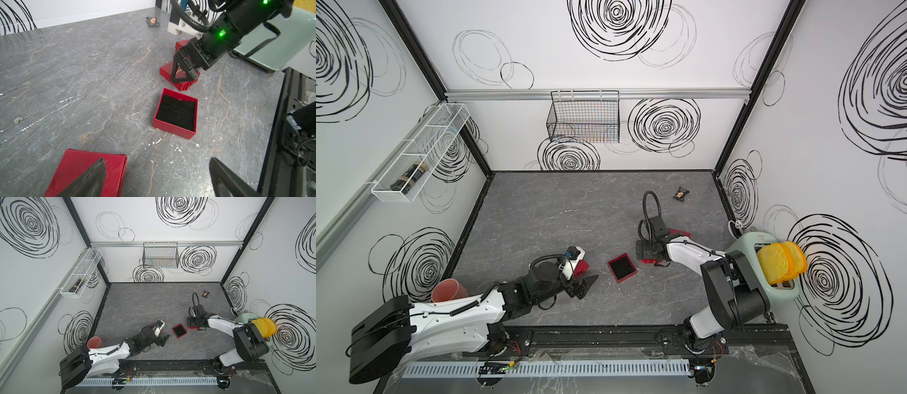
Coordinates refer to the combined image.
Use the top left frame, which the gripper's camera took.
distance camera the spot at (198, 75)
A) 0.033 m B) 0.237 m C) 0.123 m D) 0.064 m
B) 0.237 m
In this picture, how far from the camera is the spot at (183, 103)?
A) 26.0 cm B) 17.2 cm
A) 26.0 cm
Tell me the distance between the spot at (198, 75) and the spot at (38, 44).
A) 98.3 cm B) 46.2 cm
B) 46.2 cm
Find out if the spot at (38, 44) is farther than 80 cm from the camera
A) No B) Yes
A) No
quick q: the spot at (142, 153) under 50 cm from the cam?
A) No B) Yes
B) Yes
